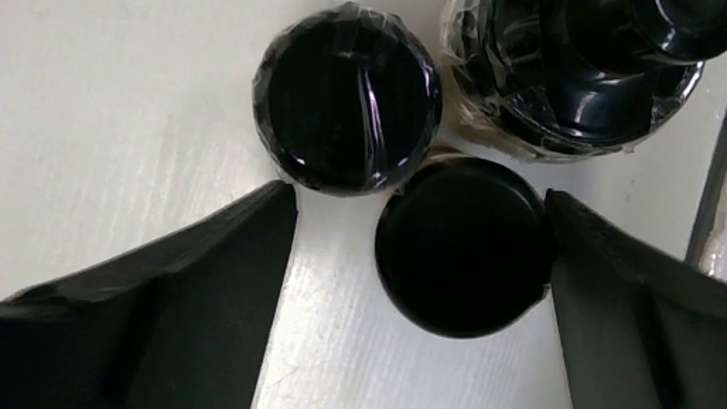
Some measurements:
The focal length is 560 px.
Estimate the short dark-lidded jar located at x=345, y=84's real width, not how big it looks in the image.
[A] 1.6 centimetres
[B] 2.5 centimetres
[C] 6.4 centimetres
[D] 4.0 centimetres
[D] 4.0 centimetres
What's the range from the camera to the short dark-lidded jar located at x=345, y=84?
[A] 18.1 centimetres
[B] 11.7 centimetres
[B] 11.7 centimetres
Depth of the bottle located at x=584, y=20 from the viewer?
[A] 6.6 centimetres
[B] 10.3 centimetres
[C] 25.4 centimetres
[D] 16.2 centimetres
[B] 10.3 centimetres
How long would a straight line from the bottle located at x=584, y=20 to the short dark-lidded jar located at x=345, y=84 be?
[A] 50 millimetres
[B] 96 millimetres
[A] 50 millimetres
